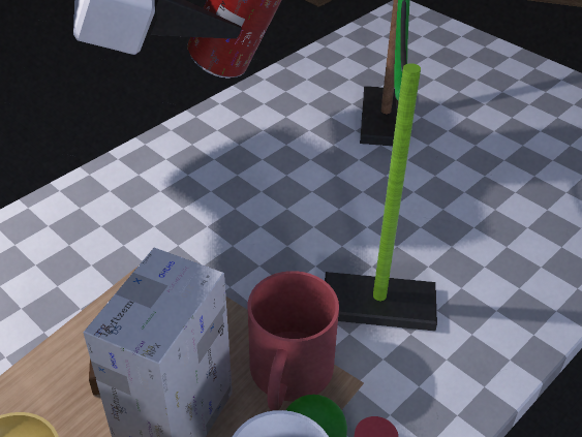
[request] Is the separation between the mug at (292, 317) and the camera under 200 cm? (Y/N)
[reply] Y
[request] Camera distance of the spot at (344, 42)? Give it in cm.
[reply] roughly 116.7 cm
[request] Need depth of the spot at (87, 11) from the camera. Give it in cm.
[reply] roughly 63.1 cm
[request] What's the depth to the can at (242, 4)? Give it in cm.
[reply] roughly 70.7 cm
